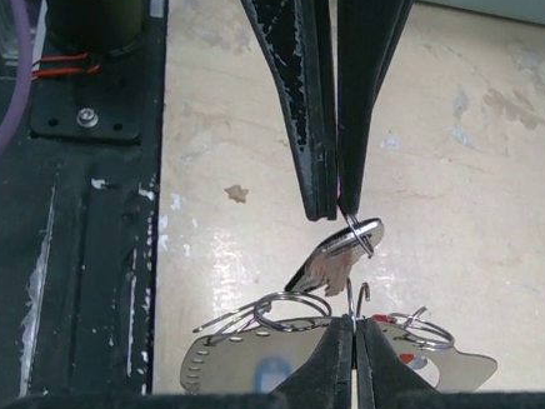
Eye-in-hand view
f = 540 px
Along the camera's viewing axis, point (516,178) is 45 centimeters out.
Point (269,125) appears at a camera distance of 44 centimeters.
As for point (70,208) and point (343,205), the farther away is point (70,208).
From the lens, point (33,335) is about 33 centimeters away.
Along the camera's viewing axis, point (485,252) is 41 centimeters out.
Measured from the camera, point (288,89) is 12 centimeters away.
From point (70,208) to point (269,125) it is 16 centimeters.
